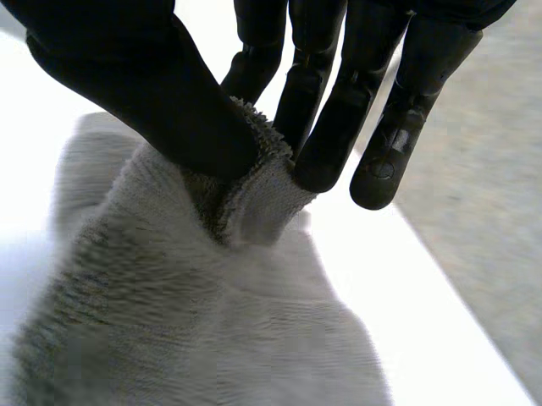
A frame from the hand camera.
The depth of the spot at pixel (463,82) is 680 mm.
The distance between the lens and the spot at pixel (430,175) is 679 mm.
The estimated distance from the spot at pixel (476,205) to the spot at pixel (463,82) is 266 mm.
distance from the spot at pixel (494,103) to the spot at pixel (430,175) is roughly 172 mm
The spot at pixel (476,205) sits 602 mm from the camera.
The distance separating the spot at pixel (464,102) and the spot at pixel (498,91) is roughly 58 mm.
The image puts the spot at pixel (498,91) at a depth of 627 mm.
From the lens, the spot at pixel (468,282) is about 577 mm away.
